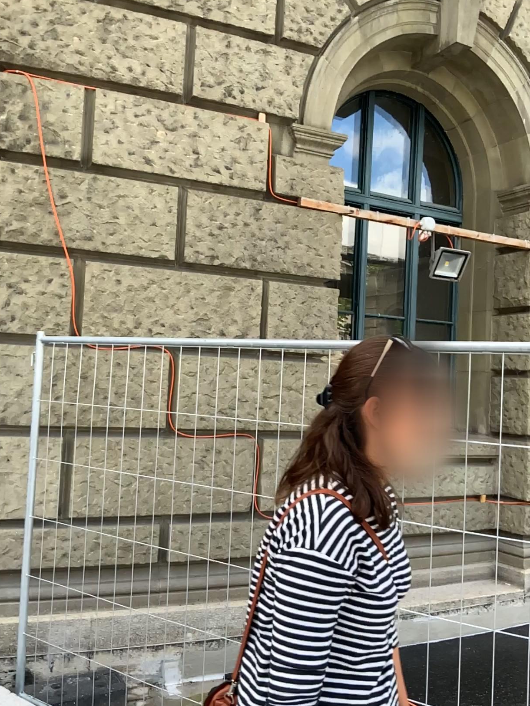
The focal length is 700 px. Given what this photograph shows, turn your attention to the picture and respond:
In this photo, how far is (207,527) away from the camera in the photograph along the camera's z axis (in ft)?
13.8

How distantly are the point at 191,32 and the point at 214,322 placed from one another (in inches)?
70.7

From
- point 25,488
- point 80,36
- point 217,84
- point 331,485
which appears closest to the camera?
point 331,485

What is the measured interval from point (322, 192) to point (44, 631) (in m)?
3.13

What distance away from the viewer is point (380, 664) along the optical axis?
1302mm

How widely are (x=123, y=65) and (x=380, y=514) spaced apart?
11.9 ft

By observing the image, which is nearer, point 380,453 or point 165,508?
point 380,453

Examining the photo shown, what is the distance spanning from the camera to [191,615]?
162 inches

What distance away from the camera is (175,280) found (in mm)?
4217

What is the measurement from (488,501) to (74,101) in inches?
127

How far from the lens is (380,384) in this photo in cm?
130

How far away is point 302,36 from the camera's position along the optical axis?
459 centimetres

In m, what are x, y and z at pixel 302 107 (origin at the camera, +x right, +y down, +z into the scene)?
(0.25, -1.62, 4.57)

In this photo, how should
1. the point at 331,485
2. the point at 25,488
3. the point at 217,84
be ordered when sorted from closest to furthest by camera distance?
the point at 331,485 → the point at 25,488 → the point at 217,84

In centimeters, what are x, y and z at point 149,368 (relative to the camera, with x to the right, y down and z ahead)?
(-67, 9, 406)

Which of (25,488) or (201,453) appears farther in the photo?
(201,453)

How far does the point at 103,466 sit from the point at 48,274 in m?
1.14

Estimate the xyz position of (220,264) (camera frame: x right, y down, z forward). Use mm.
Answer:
(-273, -551, 4322)

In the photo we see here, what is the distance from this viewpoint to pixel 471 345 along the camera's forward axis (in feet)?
7.23

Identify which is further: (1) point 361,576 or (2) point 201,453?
(2) point 201,453

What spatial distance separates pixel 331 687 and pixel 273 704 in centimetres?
13

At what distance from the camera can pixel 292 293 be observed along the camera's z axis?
4.54 m

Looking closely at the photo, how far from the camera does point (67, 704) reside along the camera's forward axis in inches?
141
